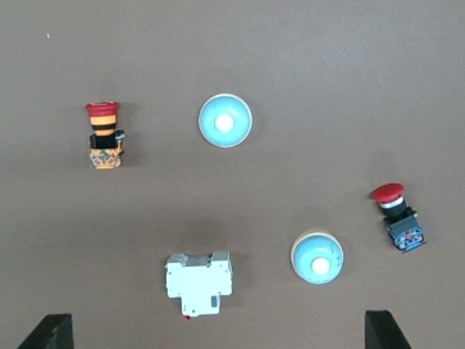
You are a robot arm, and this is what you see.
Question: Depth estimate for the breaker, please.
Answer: 592 mm

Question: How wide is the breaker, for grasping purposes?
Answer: 80 mm

